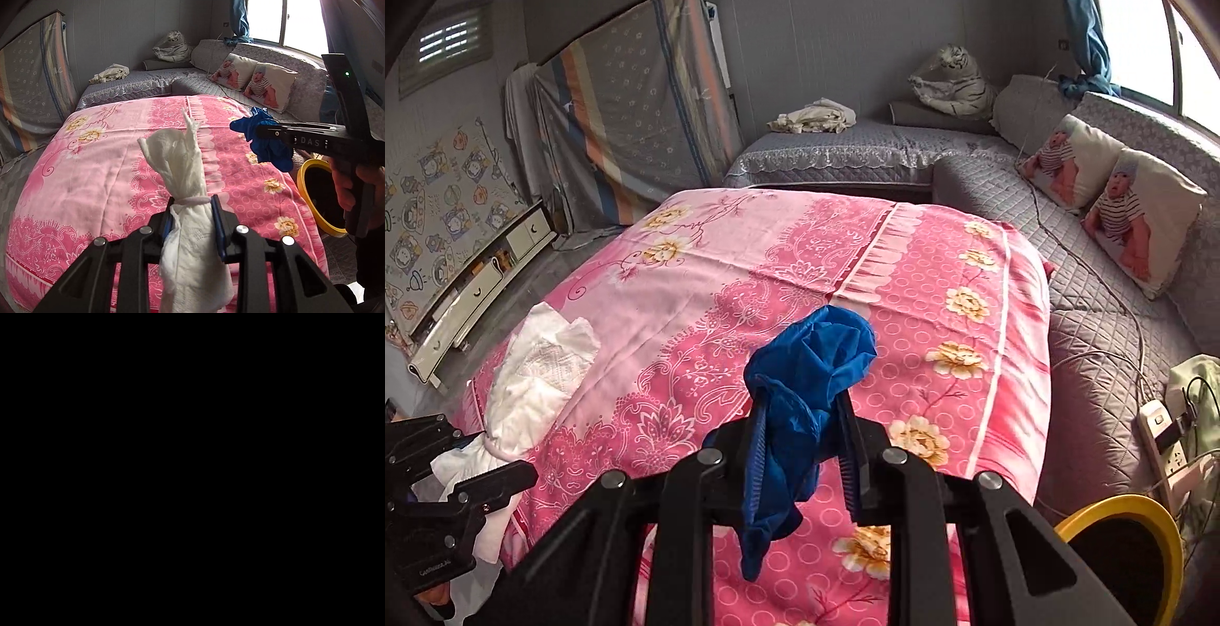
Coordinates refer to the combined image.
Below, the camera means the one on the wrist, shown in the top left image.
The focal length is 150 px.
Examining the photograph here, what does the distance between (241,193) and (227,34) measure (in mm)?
2317

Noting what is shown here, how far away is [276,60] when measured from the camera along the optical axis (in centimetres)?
101.7

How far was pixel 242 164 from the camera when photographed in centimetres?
31.8

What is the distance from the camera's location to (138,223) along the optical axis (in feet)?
0.711

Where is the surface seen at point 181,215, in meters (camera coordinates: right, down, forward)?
(-0.007, 0.039, 0.095)

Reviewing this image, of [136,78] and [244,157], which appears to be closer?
[244,157]

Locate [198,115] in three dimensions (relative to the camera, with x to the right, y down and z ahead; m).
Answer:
(0.018, -0.127, 0.471)

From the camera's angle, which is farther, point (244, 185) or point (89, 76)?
point (89, 76)

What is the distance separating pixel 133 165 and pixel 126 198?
0.278 ft

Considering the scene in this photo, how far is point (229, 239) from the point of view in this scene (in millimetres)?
74

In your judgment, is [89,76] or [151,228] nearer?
[151,228]

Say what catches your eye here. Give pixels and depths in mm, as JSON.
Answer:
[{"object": "crumpled white tissue", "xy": [177, 155], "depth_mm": 116}, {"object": "blue glove", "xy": [272, 153], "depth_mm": 190}, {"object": "pink flowered quilt", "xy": [92, 168], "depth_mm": 300}]

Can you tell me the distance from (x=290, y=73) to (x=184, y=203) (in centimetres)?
122.1

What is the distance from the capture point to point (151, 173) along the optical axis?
0.298 m

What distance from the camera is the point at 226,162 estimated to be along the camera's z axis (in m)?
0.326

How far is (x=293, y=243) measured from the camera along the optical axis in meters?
0.059

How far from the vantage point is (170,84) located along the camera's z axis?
55.53 inches

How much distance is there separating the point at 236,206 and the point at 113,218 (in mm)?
208
